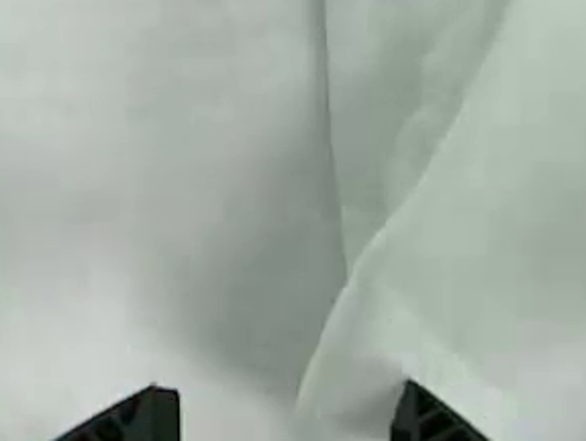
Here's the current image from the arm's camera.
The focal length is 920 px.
(1) How much distance separates the camera from pixel column 248, row 384? Give it in cm. Leave out the unit.
Solution: 18.0
(2) Pick the farther one: pixel column 217, row 364 or pixel column 172, row 437.
Solution: pixel column 217, row 364
(3) What is the depth value of pixel column 529, row 176? Give it in cm. Leave out the unit.
Solution: 15.8
(4) Give me the depth of pixel column 158, row 356. Give it in cm. Leave out the unit.
Solution: 17.8
(5) Could you check if pixel column 333, row 264 is closer to the camera than 34 centimeters? Return a boolean.
Solution: True
(6) Let me know whether pixel column 3, row 219 is farther from the camera than 40 centimeters. Return a boolean.
Solution: False
